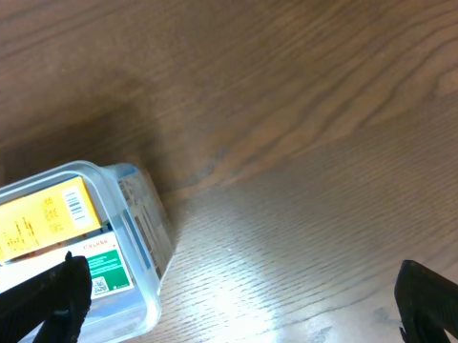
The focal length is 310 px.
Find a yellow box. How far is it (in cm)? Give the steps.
Pixel: (51, 215)
Endpoints: (2, 205), (20, 254)
Size in the image = √((20 - 2)² + (254 - 205)²) = 52 px
Physical size ≈ 3.8 cm
Depth = focal length · physical size / size in the image = 310 · 3.8 / 52 = 22.7 cm
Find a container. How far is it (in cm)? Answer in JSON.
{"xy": [123, 315], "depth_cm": 25.5}
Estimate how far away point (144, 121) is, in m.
0.296
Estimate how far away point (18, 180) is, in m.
0.306
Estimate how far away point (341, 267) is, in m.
0.313
